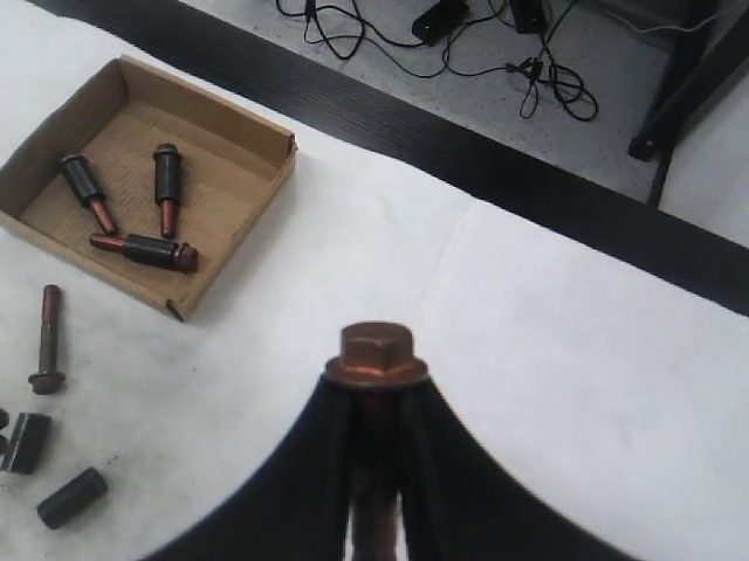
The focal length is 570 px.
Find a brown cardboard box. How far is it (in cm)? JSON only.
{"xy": [217, 164], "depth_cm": 45.1}
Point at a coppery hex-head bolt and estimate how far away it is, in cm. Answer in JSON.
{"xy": [375, 352], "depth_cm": 10.7}
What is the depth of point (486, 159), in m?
0.479
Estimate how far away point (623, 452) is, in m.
0.382
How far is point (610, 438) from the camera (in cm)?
38.6
